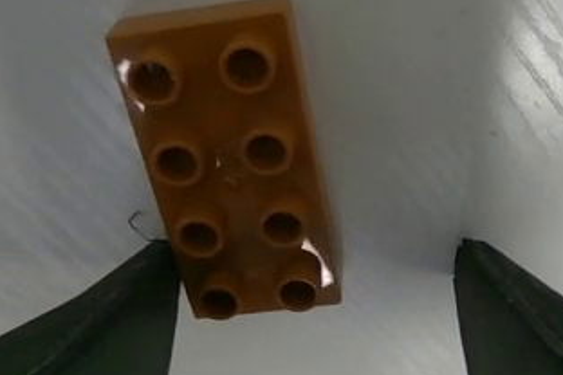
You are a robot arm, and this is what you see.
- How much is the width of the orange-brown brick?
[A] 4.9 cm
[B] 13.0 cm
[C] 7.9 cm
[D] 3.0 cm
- [D] 3.0 cm
